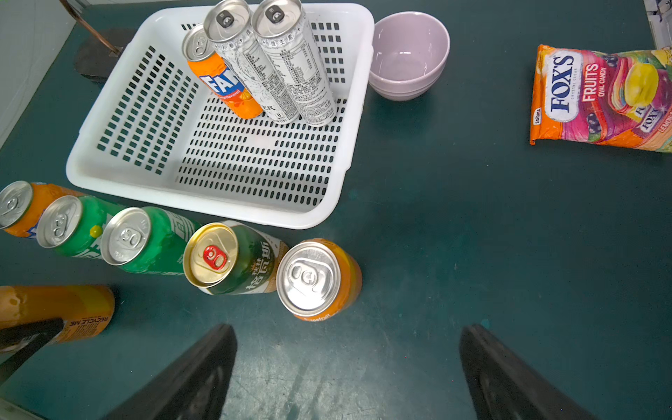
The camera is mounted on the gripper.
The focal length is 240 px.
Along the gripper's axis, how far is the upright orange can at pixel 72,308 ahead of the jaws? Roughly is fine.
0.14 m.
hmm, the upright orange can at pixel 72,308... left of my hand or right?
Left.
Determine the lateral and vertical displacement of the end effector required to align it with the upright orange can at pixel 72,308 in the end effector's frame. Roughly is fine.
Left by 0.34 m, then down by 0.15 m.
